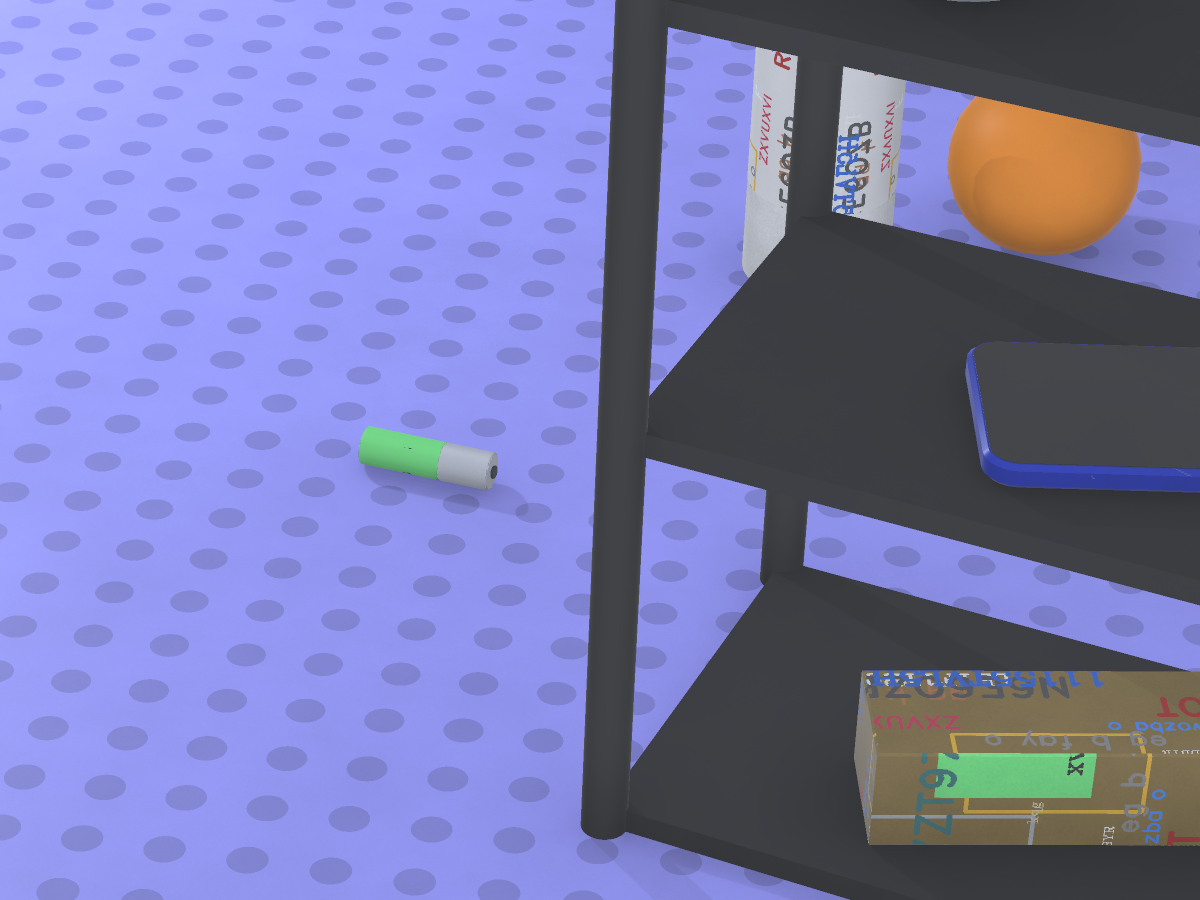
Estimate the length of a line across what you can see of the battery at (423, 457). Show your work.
Physical size: about 5.2 cm
Edges: (360, 444), (496, 472)
Apparent size = sqrt((496 - 360)^2 + (472 - 444)^2) = 139 px
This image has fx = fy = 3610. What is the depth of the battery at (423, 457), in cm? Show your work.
Distance = focal length * physical size / apparent size = 3610 * 5.2 / 139 = 135.1 cm
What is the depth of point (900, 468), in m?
1.066
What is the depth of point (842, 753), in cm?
118.3
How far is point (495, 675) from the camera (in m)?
1.227
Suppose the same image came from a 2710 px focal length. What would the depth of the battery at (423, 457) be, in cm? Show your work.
Distance = focal length * physical size / apparent size = 2710 * 5.2 / 139 = 101.4 cm
